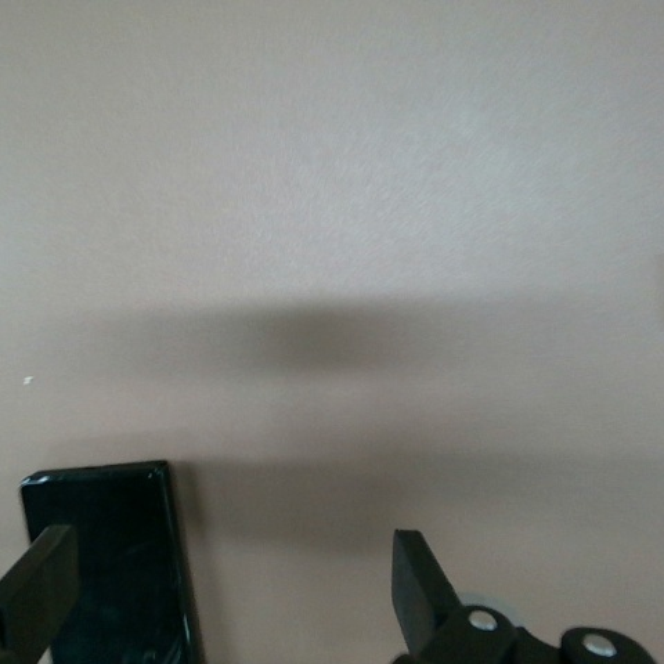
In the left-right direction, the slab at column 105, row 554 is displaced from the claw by 0.065 m left.
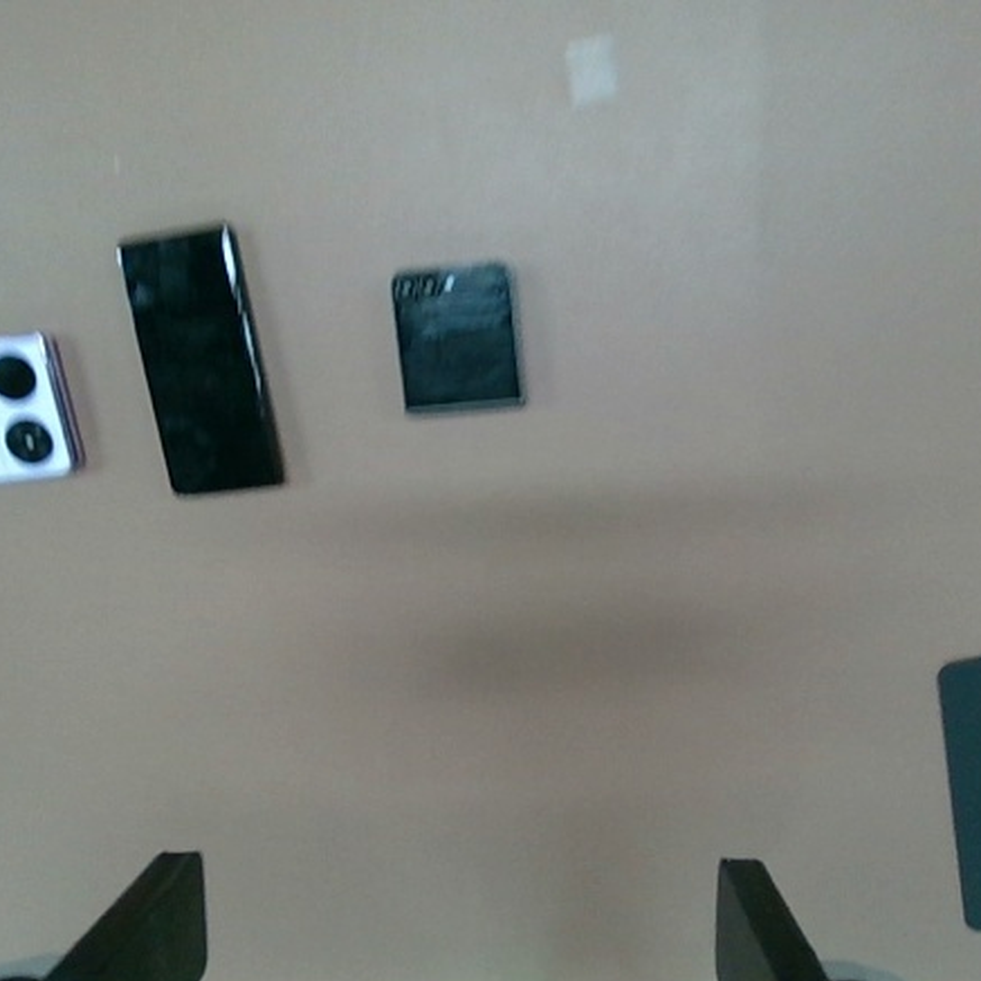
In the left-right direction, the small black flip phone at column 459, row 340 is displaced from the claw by 0.025 m left.
